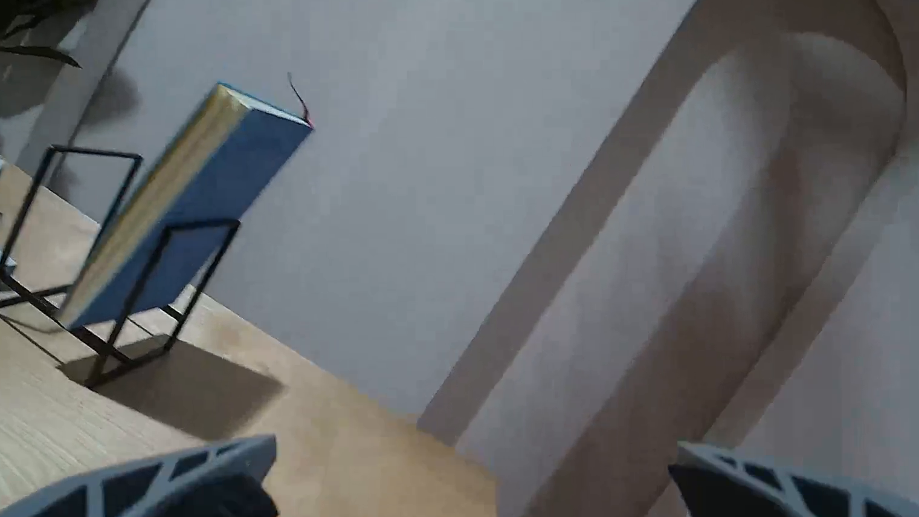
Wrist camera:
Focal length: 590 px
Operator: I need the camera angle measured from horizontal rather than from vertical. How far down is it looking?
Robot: approx. 7°
